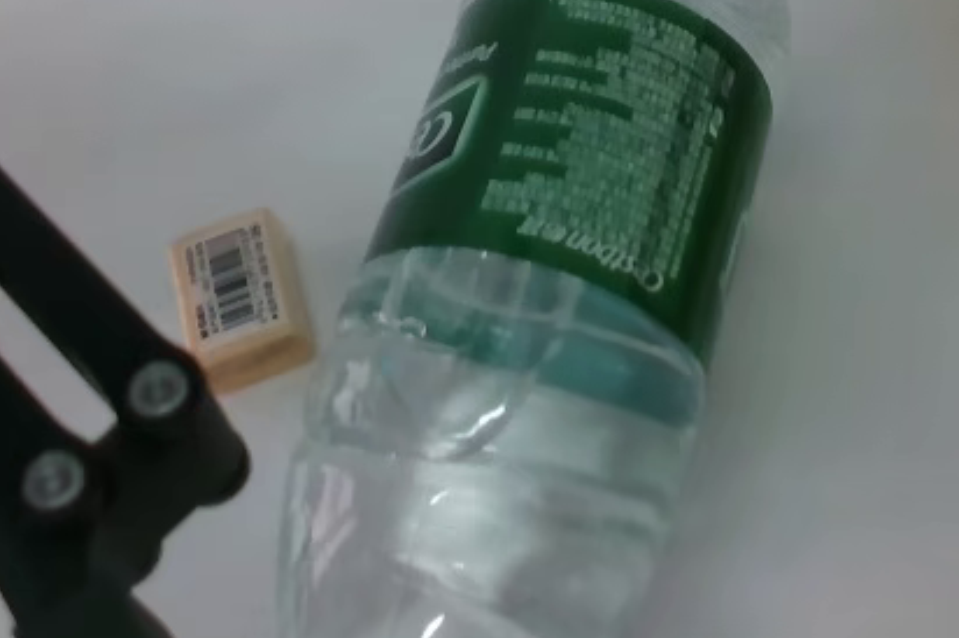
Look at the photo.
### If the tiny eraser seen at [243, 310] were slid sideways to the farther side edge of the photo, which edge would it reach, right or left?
Right.

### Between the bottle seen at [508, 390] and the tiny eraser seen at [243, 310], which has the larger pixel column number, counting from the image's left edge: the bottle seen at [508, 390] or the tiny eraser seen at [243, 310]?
The bottle.

